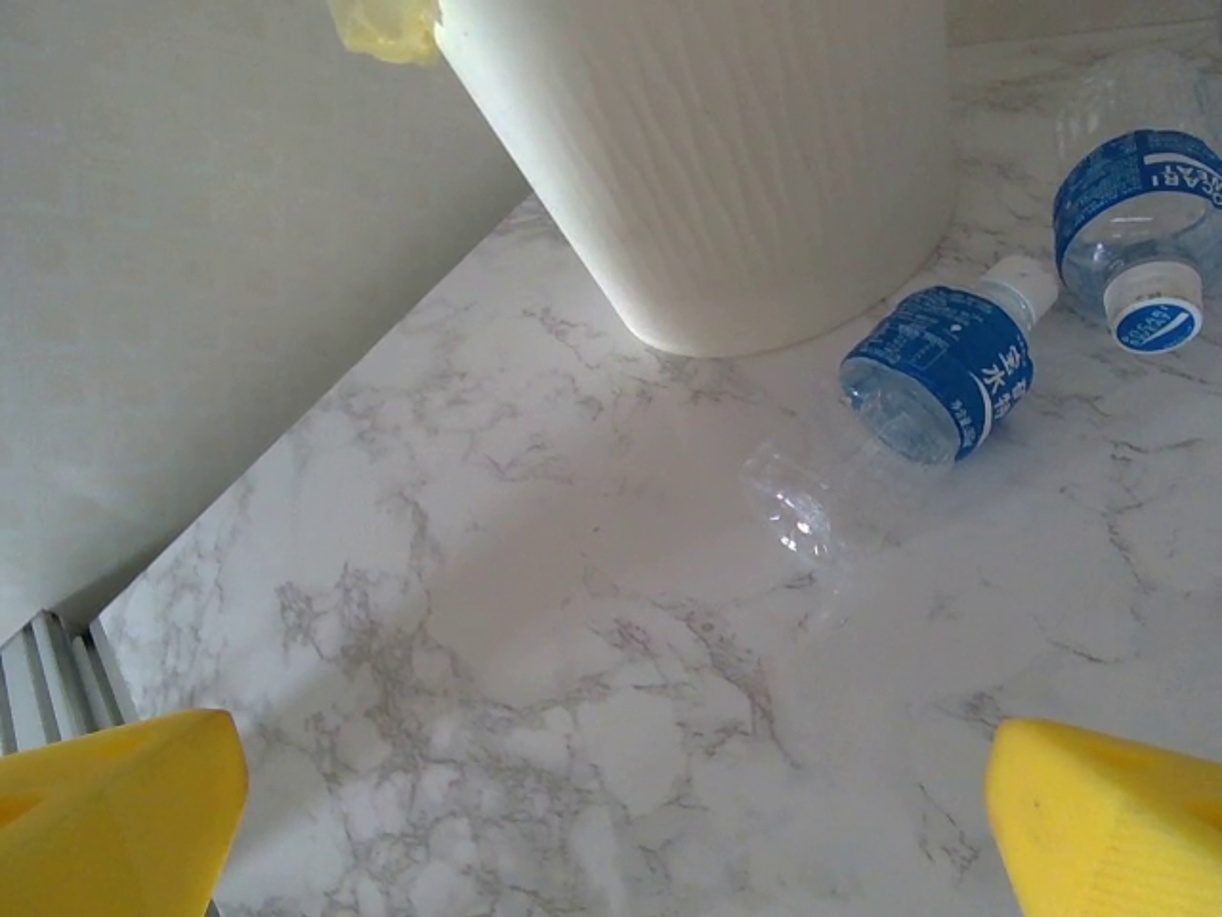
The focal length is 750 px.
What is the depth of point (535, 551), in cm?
40.4
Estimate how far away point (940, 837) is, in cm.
24.0
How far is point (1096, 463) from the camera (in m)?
0.296
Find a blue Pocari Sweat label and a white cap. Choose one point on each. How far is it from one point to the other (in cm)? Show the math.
Blue Pocari Sweat label: pixel (948, 339), depth ≈ 29.1 cm
White cap: pixel (1152, 304), depth ≈ 27.9 cm
Gap across the image ≈ 7.3 cm
Depth gap = 29.1 - 27.9 = 1.2 cm
Distance = sqrt(gap across the image^2 + depth gap^2) = sqrt(7.3^2 + 1.2^2) = 7.4 cm
